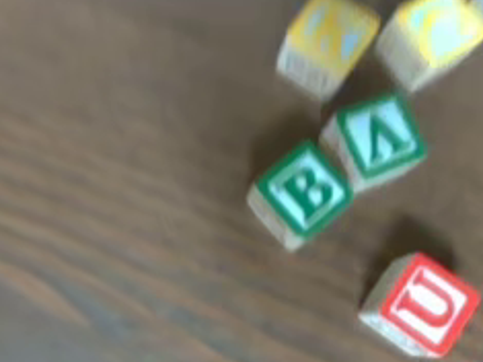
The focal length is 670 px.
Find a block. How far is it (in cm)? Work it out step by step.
Position in the image: (418, 307)
Edge pixels: (381, 280), (458, 334)
Span in pixels = sqrt((458 - 381)**2 + (334 - 280)**2) = 94 px
Physical span ~ 3.5 cm
Distance from the camera = focal length * physical span / span in pixels = 670 * 3.5 / 94 = 24.9 cm
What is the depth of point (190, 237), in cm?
29.6
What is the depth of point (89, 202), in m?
0.300
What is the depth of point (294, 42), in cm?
28.2
